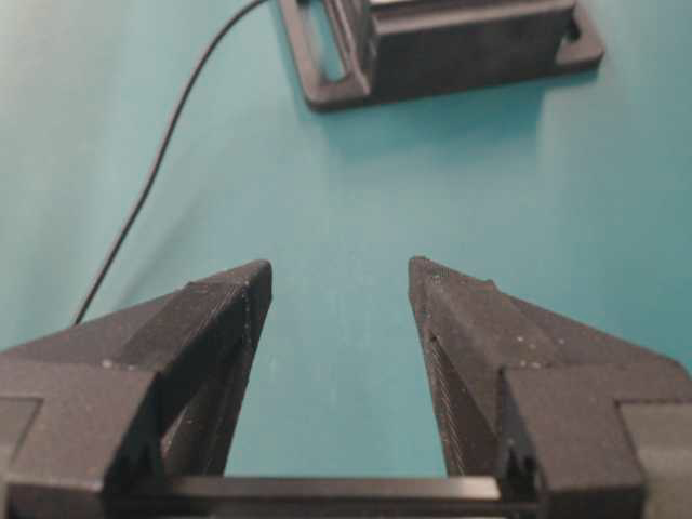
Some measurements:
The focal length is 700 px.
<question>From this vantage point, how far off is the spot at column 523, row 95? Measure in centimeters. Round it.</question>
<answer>Somewhere near 38 cm.</answer>
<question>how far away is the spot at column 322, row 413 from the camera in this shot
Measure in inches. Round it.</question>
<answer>It's 12 in away.</answer>
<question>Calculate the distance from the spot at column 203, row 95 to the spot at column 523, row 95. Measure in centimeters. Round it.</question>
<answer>17 cm</answer>
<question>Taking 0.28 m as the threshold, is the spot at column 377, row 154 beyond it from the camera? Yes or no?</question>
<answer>Yes</answer>
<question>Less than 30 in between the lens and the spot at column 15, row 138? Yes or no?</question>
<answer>Yes</answer>
